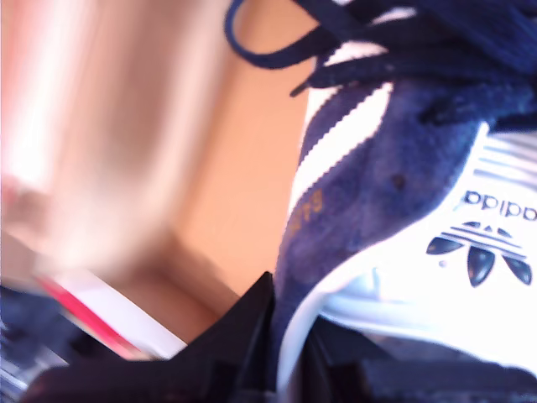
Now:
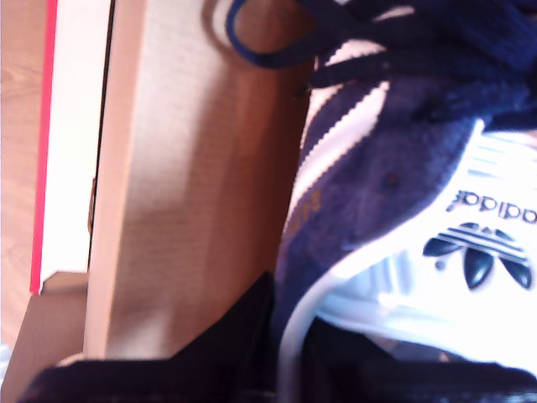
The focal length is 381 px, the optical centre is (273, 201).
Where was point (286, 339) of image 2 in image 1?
moved
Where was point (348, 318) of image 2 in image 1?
moved
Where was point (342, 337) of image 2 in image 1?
on the gripper
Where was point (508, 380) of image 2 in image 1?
on the gripper
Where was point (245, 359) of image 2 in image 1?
on the gripper
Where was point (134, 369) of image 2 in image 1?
on the gripper
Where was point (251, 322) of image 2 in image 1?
on the gripper
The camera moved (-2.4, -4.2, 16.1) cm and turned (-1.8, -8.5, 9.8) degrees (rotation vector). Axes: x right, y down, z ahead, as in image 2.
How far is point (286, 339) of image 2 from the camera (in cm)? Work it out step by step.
Match in image 1: it moved, so can't triangulate
Depth by eye ≈ 8.7 cm
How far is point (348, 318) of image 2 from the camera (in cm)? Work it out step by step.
Match in image 1: it moved, so can't triangulate
Depth by eye ≈ 8.8 cm
